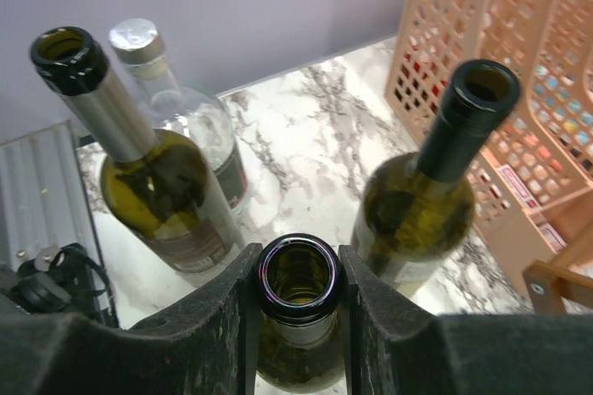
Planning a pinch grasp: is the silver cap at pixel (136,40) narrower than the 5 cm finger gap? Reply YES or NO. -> YES
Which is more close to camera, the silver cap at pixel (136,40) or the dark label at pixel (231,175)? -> The silver cap
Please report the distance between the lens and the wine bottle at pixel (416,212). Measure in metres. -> Approx. 0.215 m
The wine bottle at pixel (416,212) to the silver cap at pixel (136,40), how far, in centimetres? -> Approx. 21.4 cm
